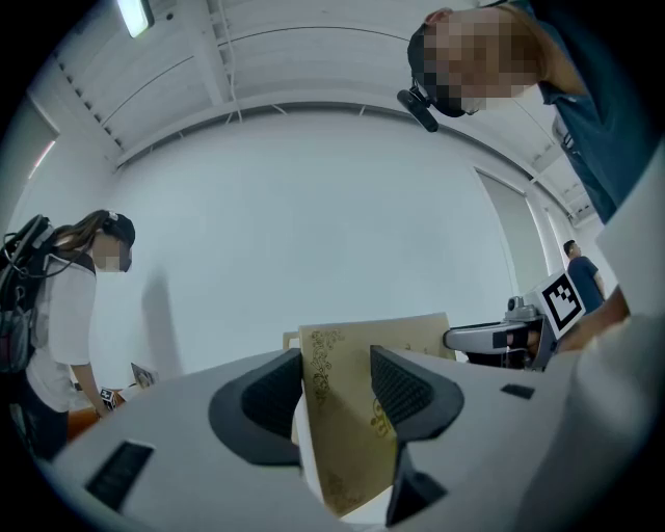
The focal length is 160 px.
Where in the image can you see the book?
(358, 401)

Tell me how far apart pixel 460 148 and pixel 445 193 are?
2.855ft

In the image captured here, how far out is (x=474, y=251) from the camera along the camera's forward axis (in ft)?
2.247

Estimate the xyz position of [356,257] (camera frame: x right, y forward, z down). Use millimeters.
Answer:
(94, 635, -47)

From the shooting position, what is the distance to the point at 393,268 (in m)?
0.629

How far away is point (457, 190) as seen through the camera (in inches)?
31.75

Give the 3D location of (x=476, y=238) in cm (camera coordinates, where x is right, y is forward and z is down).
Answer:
(81.9, 71.1, -17.4)

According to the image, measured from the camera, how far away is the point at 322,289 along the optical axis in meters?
0.590

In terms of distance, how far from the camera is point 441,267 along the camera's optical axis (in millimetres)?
645

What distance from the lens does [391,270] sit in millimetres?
626

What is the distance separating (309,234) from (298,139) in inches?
28.98

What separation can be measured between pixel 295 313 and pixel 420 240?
0.634 m

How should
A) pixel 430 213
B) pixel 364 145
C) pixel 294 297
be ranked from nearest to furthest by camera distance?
pixel 294 297 → pixel 430 213 → pixel 364 145

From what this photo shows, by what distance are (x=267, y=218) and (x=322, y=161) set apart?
46.4 cm

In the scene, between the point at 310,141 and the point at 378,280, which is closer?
the point at 378,280

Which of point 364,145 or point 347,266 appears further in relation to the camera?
point 364,145

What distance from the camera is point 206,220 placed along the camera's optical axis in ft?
2.120

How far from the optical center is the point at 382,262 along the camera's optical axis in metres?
0.635
